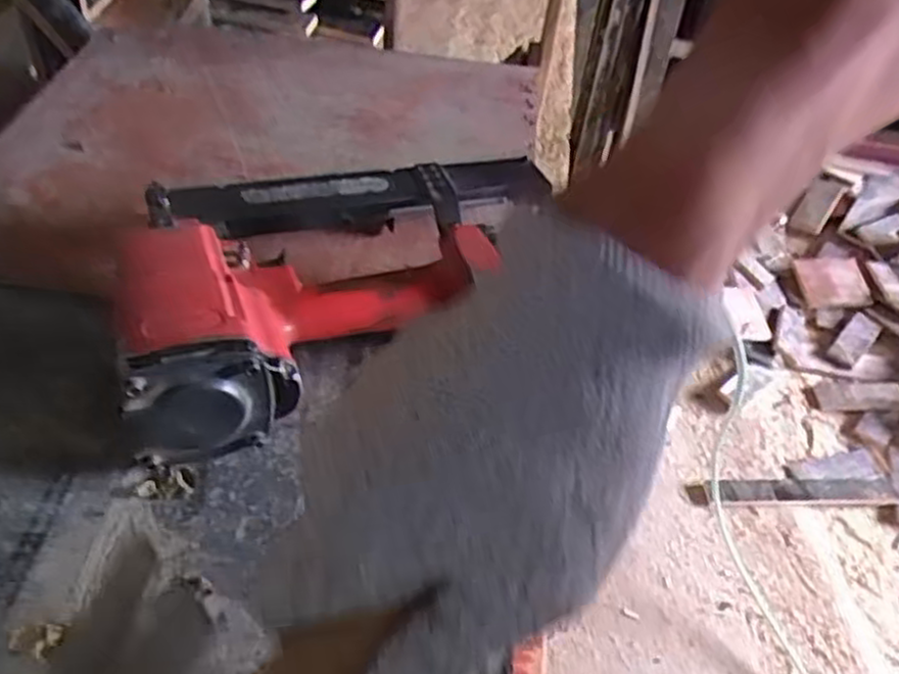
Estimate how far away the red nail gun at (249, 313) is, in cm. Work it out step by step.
Opposite edges: (148, 222), (550, 192)
Actual size ≈ 26.7 cm
Size in pixels = √((550 - 148)² + (222 - 192)²) = 403 px
Focal length ≈ 790 px
Distance = focal length · actual size / size in pixels = 790 · 26.7 / 403 = 52.3 cm
